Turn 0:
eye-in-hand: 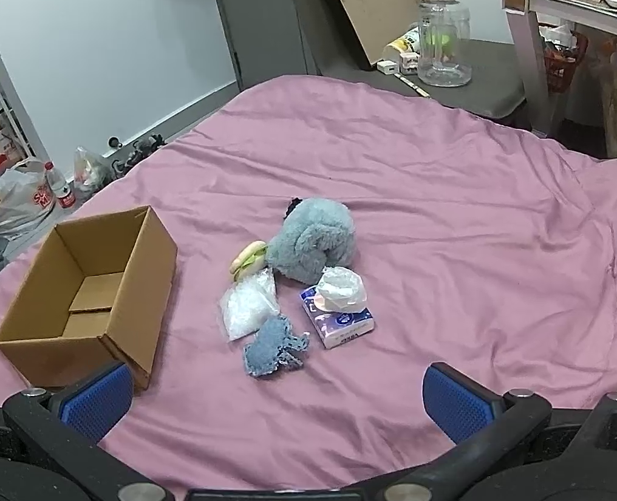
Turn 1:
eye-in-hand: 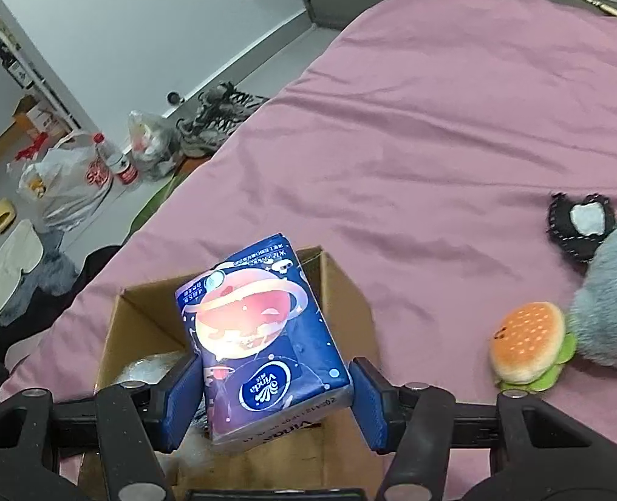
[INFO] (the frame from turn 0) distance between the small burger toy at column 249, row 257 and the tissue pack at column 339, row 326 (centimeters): 13.1
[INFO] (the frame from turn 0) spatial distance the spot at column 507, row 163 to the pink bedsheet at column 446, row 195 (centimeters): 11.2
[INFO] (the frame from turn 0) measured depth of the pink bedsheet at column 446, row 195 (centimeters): 56.8
